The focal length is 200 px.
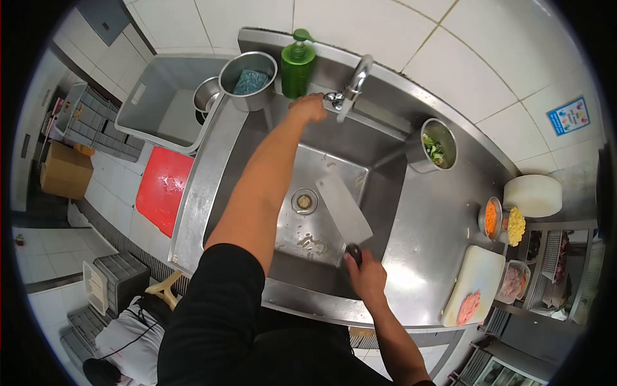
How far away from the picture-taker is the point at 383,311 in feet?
1.144

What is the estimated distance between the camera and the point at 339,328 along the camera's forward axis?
518 mm

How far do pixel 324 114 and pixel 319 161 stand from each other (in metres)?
0.464

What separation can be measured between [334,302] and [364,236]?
21.9cm

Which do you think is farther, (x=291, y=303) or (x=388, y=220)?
(x=388, y=220)

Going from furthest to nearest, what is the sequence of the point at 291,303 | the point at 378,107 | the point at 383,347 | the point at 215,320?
the point at 378,107, the point at 291,303, the point at 383,347, the point at 215,320

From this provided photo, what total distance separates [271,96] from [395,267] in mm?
640

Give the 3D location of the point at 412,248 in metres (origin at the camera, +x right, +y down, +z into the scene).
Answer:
(0.310, 0.171, 0.536)

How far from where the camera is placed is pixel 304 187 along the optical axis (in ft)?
2.948

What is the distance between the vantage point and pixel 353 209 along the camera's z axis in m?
0.488

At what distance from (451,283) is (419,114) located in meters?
0.614

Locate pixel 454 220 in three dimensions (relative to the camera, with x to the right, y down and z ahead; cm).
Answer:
(51.5, 9.7, 57.2)

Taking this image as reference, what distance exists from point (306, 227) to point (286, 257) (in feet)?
0.533

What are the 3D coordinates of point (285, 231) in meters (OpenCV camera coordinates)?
(-0.117, 0.168, 0.860)

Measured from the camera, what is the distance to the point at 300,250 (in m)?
0.856

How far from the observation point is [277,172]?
29.6 centimetres

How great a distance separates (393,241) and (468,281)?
420 millimetres

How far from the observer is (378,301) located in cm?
36.1

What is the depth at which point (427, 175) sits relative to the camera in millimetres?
568

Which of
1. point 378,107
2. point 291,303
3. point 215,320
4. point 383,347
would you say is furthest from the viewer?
point 378,107

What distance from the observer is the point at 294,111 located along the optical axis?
380 mm

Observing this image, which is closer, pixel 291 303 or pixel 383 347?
pixel 383 347
